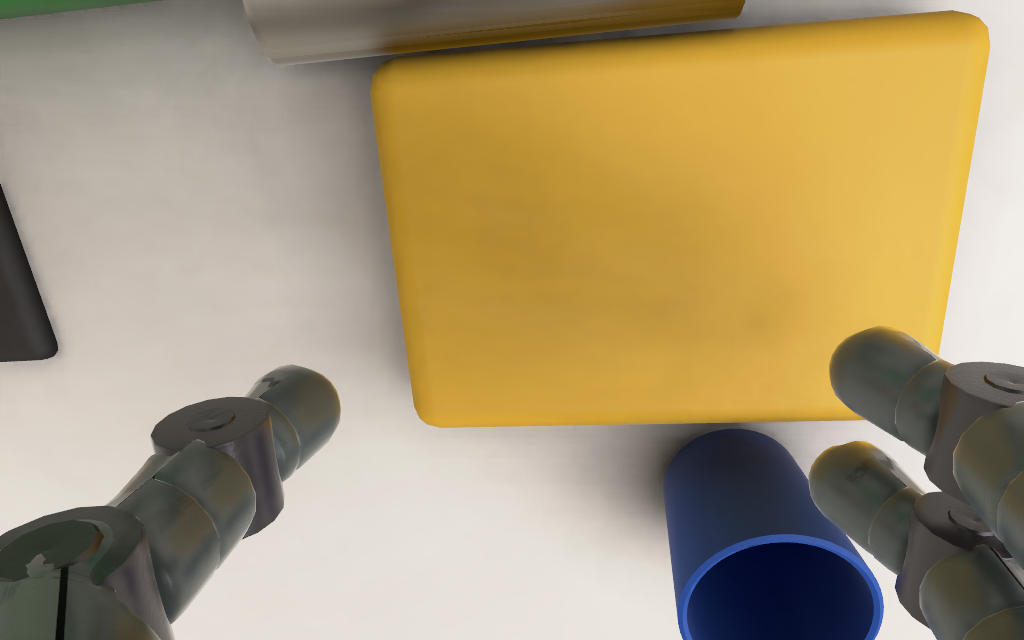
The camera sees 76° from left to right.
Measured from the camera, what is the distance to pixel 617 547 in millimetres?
222

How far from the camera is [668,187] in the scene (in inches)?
6.03

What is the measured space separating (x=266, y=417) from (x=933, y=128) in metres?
0.15

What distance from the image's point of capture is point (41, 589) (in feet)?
0.23

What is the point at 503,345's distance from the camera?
0.562 ft

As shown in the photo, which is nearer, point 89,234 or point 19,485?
point 89,234

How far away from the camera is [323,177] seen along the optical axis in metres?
0.19

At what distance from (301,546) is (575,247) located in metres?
0.15

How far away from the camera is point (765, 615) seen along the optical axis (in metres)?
0.18

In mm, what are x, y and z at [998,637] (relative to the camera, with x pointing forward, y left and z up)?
(81, -60, -39)

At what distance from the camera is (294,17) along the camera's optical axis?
0.481 ft

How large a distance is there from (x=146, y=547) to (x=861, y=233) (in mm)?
154

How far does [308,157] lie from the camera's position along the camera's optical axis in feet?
0.61

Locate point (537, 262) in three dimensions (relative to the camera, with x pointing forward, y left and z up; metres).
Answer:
(0.163, -0.006, 0.014)

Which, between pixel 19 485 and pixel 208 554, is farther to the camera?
pixel 19 485

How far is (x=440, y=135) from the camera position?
15.4cm

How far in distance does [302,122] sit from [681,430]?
14.5 cm

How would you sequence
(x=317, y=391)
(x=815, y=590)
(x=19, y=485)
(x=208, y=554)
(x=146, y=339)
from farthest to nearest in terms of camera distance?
(x=19, y=485)
(x=146, y=339)
(x=815, y=590)
(x=317, y=391)
(x=208, y=554)

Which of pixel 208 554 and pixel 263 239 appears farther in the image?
pixel 263 239

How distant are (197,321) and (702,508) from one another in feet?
0.53

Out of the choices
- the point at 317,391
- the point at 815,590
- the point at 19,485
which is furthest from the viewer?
the point at 19,485

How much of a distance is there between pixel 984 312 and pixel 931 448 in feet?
0.37

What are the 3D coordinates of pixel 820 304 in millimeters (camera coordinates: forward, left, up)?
(160, -76, 4)
